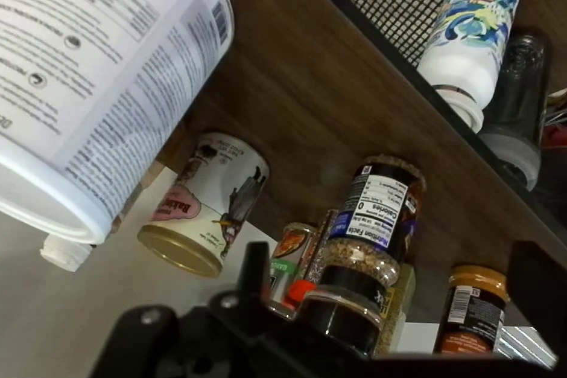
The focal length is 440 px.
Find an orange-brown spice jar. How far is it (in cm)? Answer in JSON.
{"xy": [470, 311], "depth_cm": 36.7}
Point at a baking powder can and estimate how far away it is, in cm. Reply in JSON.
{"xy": [210, 198], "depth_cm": 33.3}
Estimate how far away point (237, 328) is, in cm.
10.5
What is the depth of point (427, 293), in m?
0.483
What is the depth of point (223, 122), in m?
0.349
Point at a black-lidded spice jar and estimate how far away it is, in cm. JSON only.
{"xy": [370, 208], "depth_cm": 28.5}
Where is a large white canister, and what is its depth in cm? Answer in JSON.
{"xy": [70, 102], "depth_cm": 17.3}
